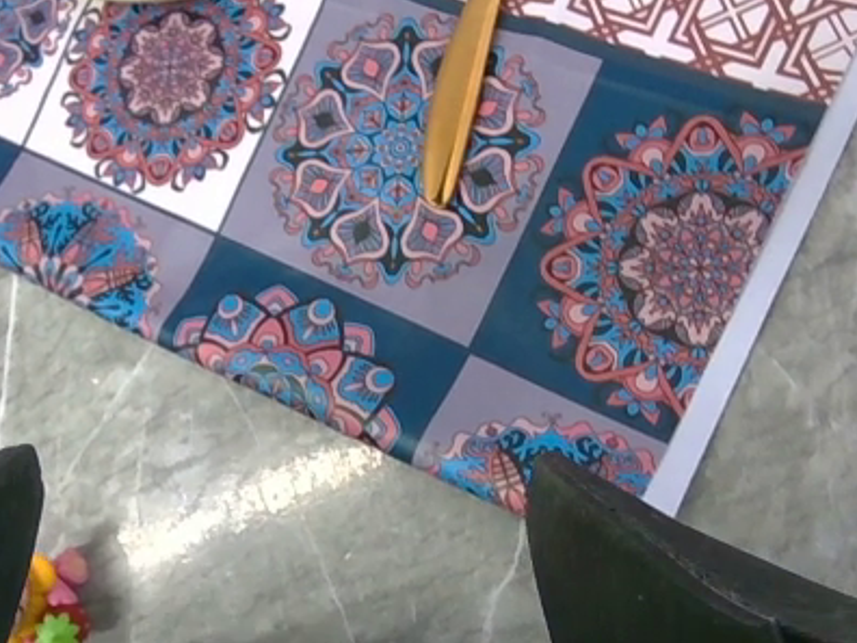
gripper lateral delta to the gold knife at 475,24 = Right 2.6 inches.
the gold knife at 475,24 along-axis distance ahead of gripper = 8.8 inches.
